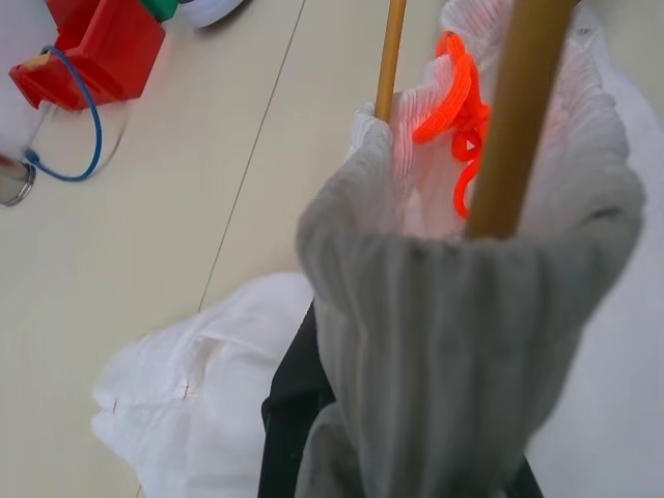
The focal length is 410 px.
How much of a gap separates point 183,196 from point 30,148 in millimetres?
314

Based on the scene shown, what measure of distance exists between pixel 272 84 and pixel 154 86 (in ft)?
0.569

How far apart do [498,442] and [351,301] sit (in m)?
0.032

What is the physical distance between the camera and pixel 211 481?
0.202m

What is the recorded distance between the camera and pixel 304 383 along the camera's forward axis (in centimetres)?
6.7

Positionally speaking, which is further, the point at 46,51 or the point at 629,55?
the point at 46,51

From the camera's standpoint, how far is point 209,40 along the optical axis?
17.07 inches

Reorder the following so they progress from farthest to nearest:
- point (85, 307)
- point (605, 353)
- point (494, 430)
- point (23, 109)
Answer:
point (23, 109) > point (85, 307) > point (605, 353) > point (494, 430)

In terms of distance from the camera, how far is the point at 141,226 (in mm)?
367

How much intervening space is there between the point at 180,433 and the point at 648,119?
295 millimetres

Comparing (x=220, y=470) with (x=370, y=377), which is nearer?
(x=370, y=377)

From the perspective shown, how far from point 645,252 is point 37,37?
0.678 meters

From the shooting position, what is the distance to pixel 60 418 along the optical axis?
12.71 inches

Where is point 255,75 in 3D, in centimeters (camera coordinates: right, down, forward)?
(-7.0, -16.3, 37.5)

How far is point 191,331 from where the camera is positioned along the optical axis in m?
0.255

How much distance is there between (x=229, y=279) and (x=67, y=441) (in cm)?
18.2

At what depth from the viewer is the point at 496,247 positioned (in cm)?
7.2

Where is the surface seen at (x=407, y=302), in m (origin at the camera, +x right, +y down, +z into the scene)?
(0.012, 0.008, 0.066)

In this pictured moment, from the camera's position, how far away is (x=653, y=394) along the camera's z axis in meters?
0.173

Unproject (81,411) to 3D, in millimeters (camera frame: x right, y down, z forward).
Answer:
(-197, 127, 316)

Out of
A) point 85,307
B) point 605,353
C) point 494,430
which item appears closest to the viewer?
point 494,430

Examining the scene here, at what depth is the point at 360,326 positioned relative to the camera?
6.8cm

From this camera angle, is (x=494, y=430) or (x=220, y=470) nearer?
(x=494, y=430)
